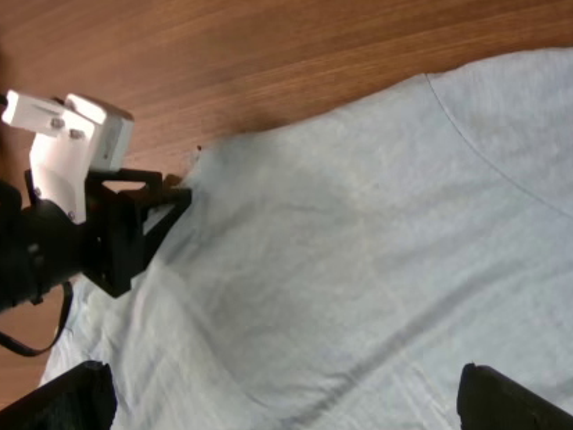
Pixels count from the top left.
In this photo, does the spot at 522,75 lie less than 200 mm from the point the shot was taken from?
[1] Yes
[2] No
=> 2
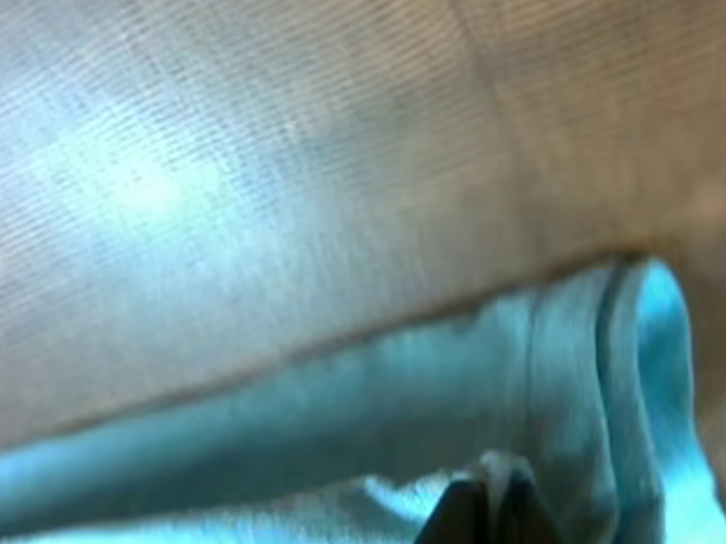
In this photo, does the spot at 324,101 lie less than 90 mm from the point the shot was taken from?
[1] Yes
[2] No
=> 2
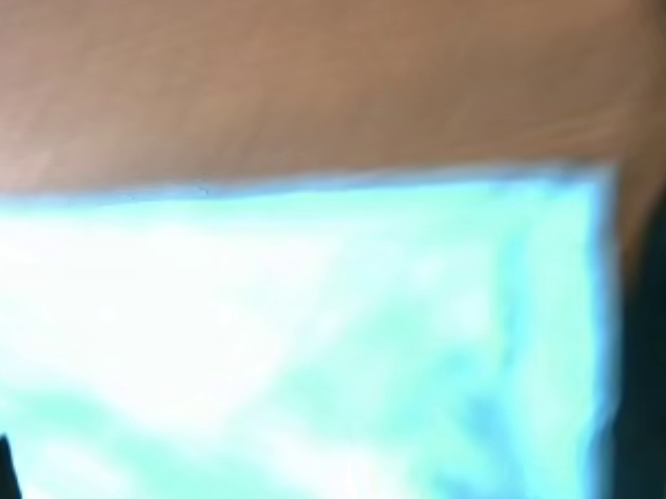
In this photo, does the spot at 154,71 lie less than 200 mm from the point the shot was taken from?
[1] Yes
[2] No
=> 2
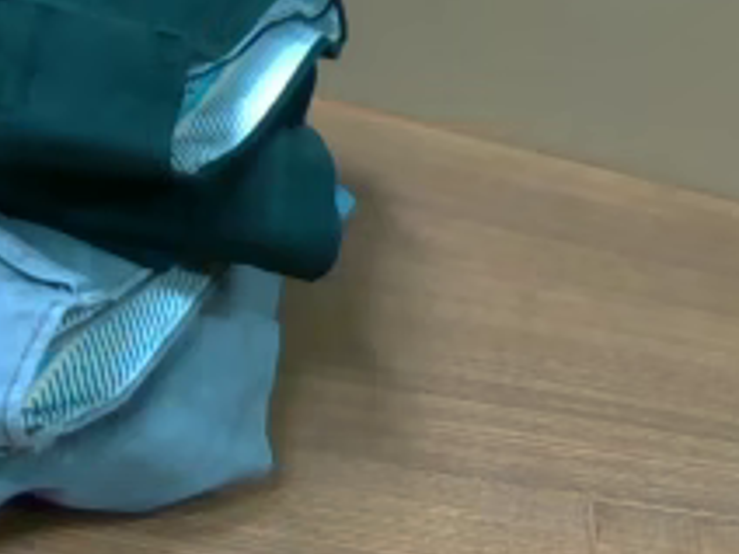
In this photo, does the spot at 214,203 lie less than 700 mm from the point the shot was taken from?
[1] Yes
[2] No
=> 1
